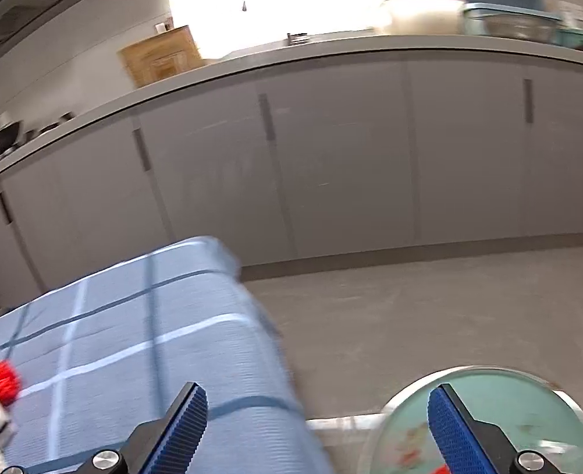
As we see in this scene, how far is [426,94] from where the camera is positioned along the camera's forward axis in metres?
0.973

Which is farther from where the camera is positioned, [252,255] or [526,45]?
[252,255]

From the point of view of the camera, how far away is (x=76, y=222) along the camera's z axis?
1271 millimetres

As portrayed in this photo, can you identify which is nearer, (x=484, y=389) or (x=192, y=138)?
(x=484, y=389)

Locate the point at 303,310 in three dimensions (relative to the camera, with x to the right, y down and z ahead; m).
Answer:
(0.038, 0.234, 1.132)

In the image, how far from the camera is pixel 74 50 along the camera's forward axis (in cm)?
148.3

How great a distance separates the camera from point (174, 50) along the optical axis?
137.1cm

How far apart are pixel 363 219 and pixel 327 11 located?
97.9cm

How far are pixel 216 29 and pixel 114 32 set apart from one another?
55.1 cm

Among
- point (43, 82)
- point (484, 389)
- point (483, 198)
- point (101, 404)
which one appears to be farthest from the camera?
point (43, 82)

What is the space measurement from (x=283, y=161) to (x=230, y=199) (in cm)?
21.8

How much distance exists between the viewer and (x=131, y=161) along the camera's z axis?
114.9 cm

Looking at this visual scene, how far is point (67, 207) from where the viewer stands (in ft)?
4.079

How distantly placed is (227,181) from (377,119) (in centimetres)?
51.1

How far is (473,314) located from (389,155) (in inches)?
21.49

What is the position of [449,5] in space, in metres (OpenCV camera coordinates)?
(0.459, -0.744, 0.867)

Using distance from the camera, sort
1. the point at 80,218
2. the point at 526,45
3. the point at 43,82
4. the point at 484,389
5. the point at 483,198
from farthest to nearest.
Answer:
the point at 43,82 → the point at 80,218 → the point at 483,198 → the point at 526,45 → the point at 484,389

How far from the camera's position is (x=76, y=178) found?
118.8 cm

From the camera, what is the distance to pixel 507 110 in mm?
952

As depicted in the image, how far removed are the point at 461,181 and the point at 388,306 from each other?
0.478 m

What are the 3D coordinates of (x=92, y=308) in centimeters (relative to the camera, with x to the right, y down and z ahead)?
(-24.2, 7.6, 38.2)

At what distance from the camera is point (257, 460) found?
0.174 metres

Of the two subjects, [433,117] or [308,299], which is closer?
[433,117]
